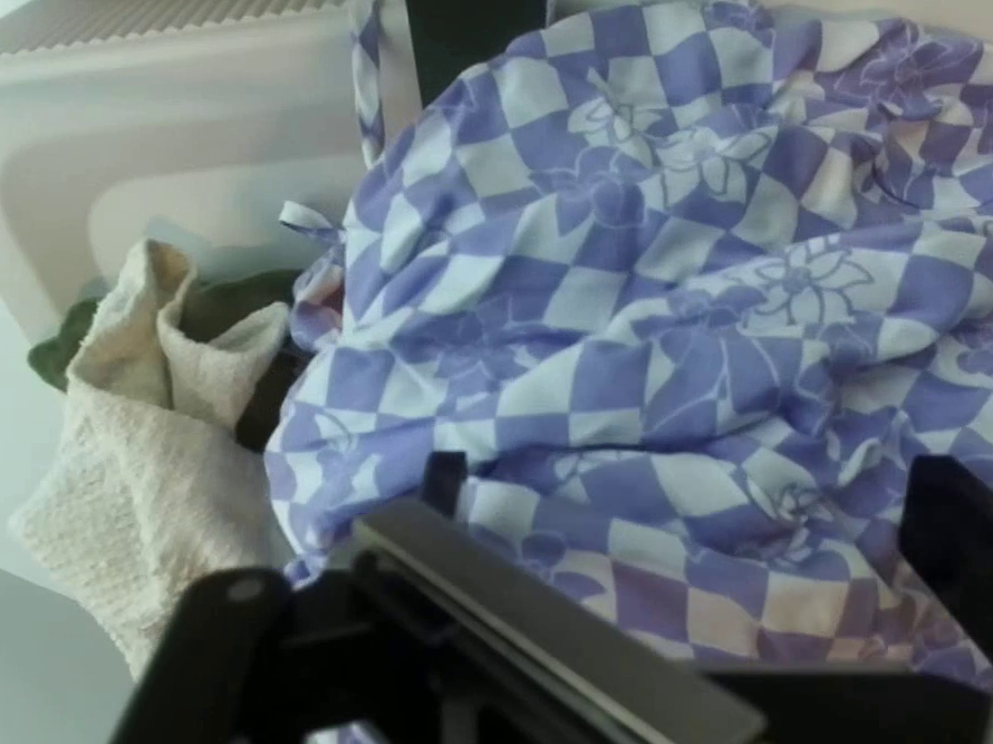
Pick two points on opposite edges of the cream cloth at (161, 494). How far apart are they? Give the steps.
Real size ≈ 11.7 cm
Edges: (97, 622), (254, 311)
Size in the image = sqrt((254 - 97)^2 + (622 - 311)^2) = 348 px
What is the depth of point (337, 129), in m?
0.258
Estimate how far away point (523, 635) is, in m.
0.088
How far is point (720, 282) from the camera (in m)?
0.173
